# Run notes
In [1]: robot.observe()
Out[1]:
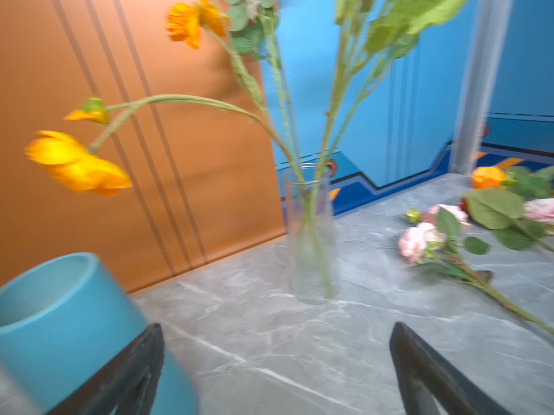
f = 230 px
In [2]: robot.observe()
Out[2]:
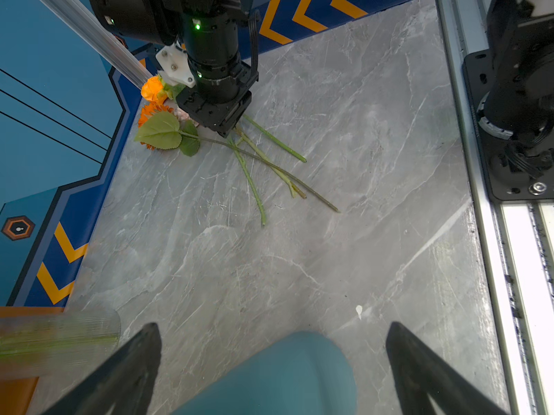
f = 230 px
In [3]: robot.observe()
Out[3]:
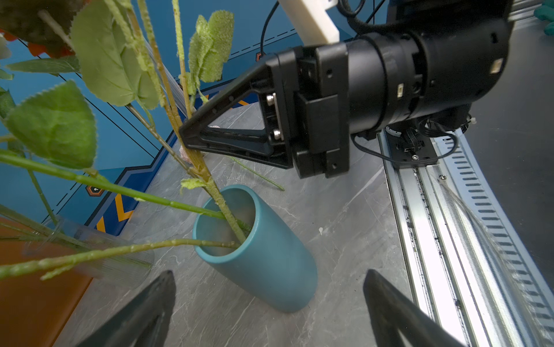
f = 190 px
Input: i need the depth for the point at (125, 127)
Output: 66.3 cm
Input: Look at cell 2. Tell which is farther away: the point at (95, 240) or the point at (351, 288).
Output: the point at (95, 240)
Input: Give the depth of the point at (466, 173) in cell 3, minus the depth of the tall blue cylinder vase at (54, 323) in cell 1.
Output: 17.1 cm
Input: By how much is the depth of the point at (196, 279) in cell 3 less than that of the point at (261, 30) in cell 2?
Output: 13.4 cm
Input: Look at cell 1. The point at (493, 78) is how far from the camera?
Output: 60.2 cm
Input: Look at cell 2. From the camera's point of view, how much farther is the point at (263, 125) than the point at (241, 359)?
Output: 12.4 cm
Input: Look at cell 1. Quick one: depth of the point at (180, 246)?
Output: 50.9 cm
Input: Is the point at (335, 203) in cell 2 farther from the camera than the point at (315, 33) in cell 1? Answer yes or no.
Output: no
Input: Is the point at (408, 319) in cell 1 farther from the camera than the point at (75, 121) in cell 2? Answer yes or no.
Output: no
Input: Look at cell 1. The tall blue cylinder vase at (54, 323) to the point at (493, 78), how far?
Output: 92.5 cm
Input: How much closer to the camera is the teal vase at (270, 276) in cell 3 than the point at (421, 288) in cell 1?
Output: 18.3 cm
